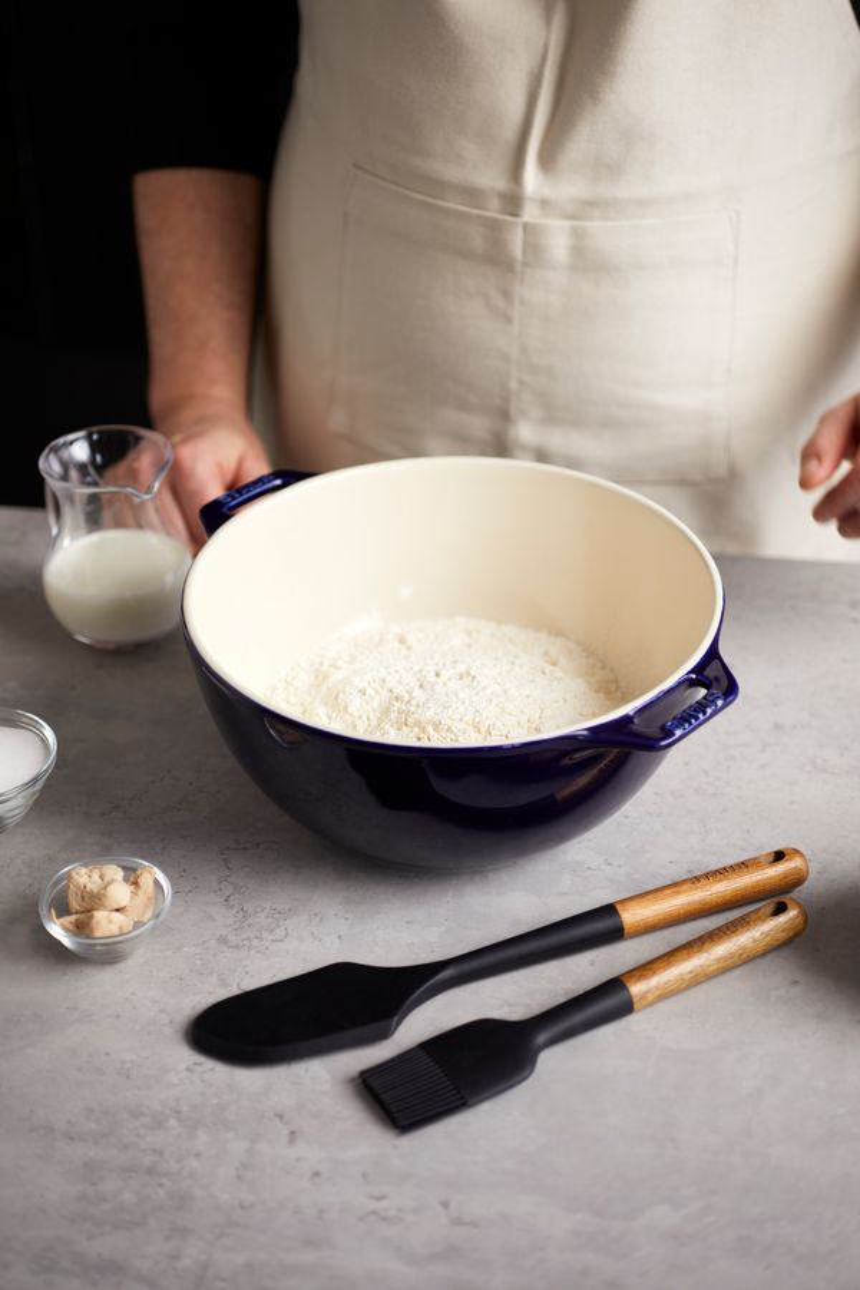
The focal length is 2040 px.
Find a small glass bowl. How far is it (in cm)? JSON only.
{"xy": [102, 942], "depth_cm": 89.1}
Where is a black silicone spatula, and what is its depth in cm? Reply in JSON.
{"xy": [404, 989], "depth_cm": 87.7}
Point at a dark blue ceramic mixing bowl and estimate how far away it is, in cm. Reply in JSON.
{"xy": [450, 574], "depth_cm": 111.2}
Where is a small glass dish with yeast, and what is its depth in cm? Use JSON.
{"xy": [105, 906], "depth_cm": 90.0}
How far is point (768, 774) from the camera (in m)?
1.024
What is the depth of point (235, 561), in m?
1.027
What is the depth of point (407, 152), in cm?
117.4
